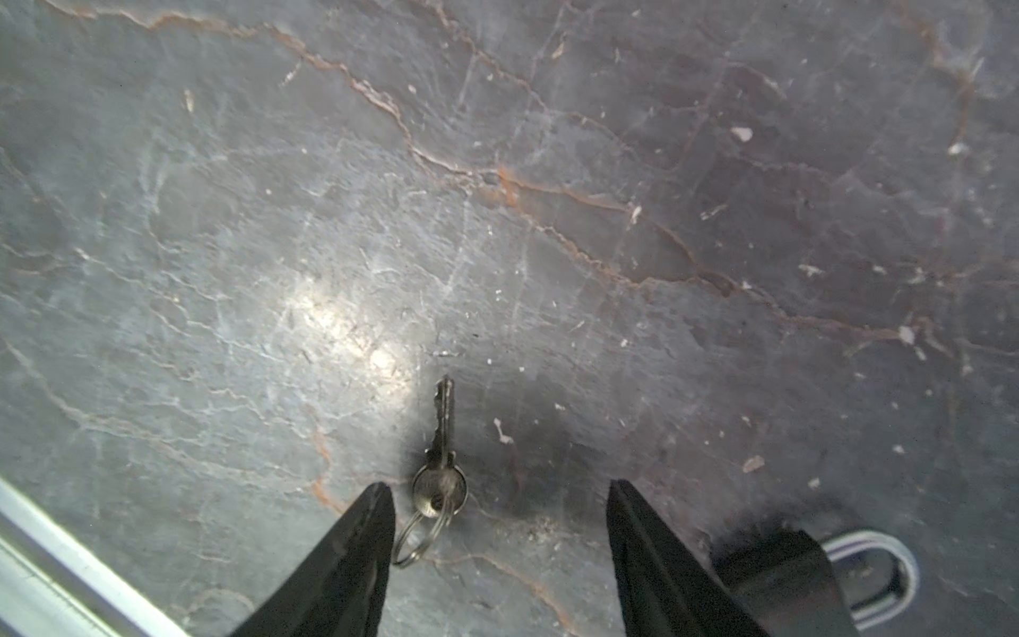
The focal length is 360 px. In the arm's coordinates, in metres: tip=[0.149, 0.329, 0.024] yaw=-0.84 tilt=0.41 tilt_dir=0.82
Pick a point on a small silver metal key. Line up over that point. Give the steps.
Small silver metal key: at (440, 481)
Where the gripper would land: (498, 480)
Offset right in the image ≈ -0.018 m
Offset up in the image ≈ 0.000 m
Image right, in the arm's axes = (cos(yaw), sin(yaw)) = (cos(-0.84), sin(-0.84)) = (0.667, -0.745)
Image up, in the arm's axes = (-sin(yaw), cos(yaw)) = (0.745, 0.667)
Move = offset right × image right + offset up × image up = -0.018 × (0.667, -0.745) + 0.000 × (0.745, 0.667) = (-0.012, 0.013) m
Goal = tip + move = (0.149, 0.329) + (-0.012, 0.013) = (0.137, 0.342) m
Length of the move = √((-0.012)² + 0.013²) = 0.018 m
Lined up before the move (within 0.02 m)? 0.018 < 0.02, so yes
